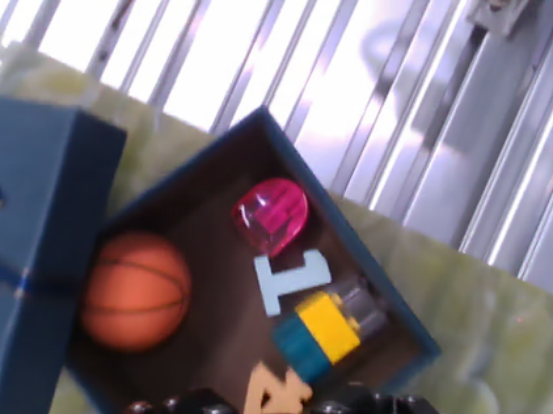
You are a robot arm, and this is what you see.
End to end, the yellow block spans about 3.5 cm.
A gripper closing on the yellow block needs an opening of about 2.0 cm.
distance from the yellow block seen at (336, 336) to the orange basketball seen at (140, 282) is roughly 10.8 cm
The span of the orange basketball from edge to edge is 5.1 cm.
